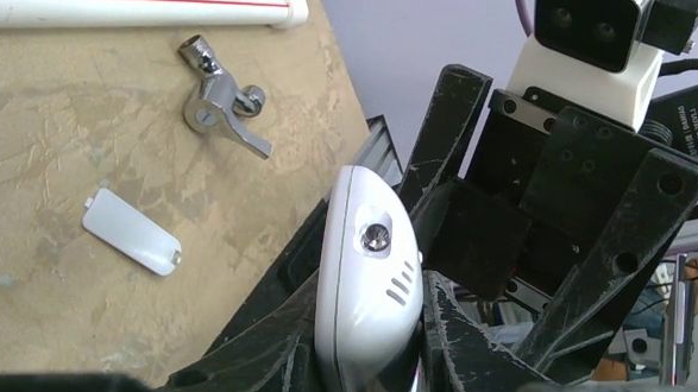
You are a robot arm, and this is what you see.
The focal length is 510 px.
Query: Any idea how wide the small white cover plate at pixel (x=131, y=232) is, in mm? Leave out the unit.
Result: 25
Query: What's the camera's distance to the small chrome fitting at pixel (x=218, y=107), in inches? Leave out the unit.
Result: 13.9
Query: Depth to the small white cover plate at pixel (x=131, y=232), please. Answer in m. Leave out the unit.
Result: 0.290
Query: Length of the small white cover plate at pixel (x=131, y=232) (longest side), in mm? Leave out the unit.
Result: 63
